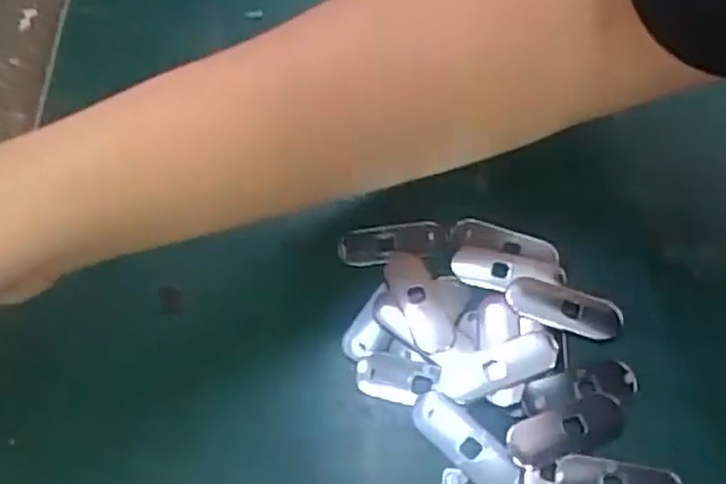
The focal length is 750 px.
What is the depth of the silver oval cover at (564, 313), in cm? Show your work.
Edges: (504, 291), (622, 327)
Actual size: about 5.4 cm
Size in the image = sqrt((622 - 504)^2 + (327 - 291)^2) = 123 px
Distance = focal length * actual size / size in the image = 750 * 5.4 / 123 = 32.9 cm
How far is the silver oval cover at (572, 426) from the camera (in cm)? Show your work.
Edges: (510, 451), (623, 411)
Actual size: about 4.8 cm
Size in the image = sqrt((623 - 510)^2 + (451 - 411)^2) = 120 px
Distance = focal length * actual size / size in the image = 750 * 4.8 / 120 = 30.0 cm
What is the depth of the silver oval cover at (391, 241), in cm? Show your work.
Edges: (337, 251), (445, 235)
Actual size: about 5.0 cm
Size in the image = sqrt((445 - 337)^2 + (251 - 235)^2) = 109 px
Distance = focal length * actual size / size in the image = 750 * 5.0 / 109 = 34.4 cm
